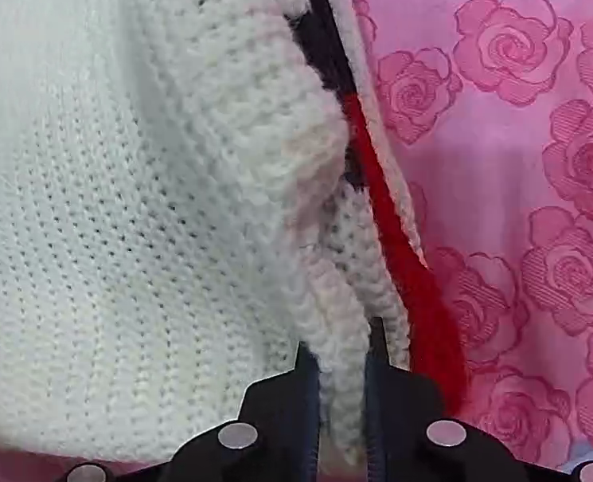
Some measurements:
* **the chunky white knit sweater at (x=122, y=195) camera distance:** 144 millimetres
